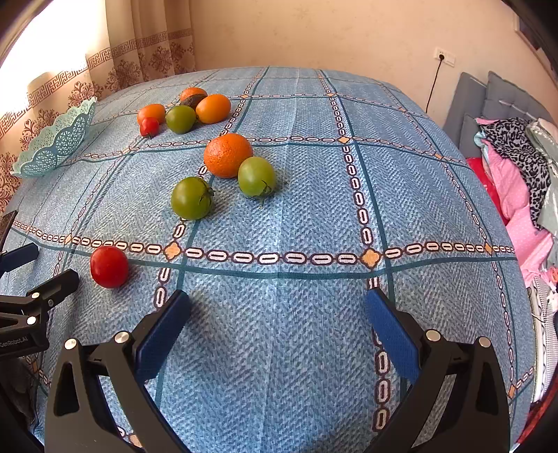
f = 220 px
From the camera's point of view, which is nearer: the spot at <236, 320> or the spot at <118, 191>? spot at <236, 320>
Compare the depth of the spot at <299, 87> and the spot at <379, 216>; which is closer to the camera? spot at <379, 216>
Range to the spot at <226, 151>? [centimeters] 14.8
